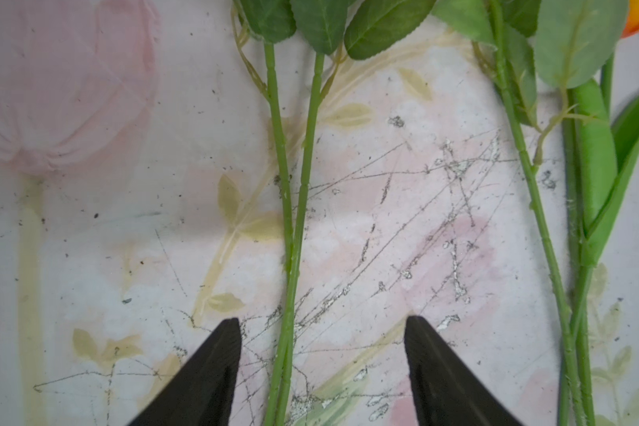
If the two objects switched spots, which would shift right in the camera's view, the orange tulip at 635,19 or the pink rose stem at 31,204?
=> The pink rose stem
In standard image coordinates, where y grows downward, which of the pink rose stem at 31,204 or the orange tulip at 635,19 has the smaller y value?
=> The orange tulip
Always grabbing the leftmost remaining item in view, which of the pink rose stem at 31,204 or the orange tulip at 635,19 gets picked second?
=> The orange tulip
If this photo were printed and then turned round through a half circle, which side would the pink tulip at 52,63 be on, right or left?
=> Right
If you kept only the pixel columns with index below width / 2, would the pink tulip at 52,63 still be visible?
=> Yes
